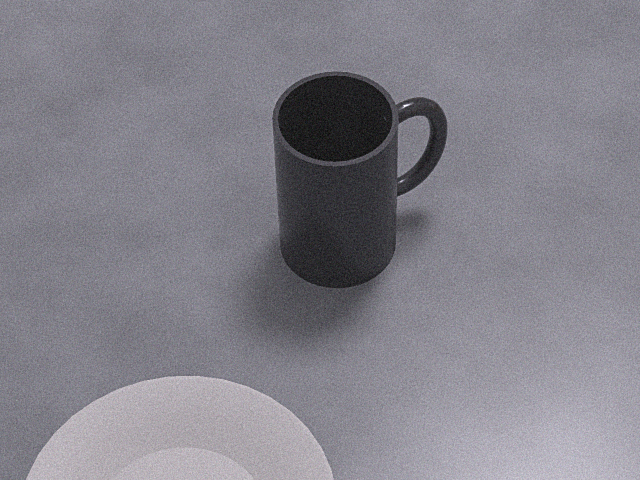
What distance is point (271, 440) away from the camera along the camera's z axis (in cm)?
94.3

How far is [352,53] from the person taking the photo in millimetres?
1126

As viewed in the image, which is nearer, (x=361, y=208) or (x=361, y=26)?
(x=361, y=208)

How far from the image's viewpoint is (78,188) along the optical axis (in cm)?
106.5

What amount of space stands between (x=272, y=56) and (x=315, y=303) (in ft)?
0.62

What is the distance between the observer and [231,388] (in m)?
0.96

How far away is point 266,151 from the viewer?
1.08 metres

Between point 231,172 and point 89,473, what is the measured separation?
21.7 centimetres

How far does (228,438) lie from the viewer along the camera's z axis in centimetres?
94.9

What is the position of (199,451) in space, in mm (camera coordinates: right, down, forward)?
(-62, 109, 950)

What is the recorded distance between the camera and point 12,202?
105.9cm

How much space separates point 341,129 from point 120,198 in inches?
5.61

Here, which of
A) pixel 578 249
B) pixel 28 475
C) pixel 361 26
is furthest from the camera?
pixel 361 26

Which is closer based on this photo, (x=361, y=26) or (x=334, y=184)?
(x=334, y=184)

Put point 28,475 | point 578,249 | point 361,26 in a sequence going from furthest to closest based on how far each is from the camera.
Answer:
point 361,26 → point 578,249 → point 28,475

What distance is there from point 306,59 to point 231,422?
0.27 meters

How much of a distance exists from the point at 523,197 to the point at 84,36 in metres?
0.29

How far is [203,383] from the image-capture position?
958 millimetres

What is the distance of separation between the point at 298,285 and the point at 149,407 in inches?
4.62

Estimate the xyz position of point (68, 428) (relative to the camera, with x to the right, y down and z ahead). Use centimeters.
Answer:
(-12.9, 9.7, 94.3)

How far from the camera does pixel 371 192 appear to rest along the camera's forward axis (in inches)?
37.78

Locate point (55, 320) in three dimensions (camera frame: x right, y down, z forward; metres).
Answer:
(-0.145, 0.044, 1.007)

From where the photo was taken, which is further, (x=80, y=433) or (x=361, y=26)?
(x=361, y=26)
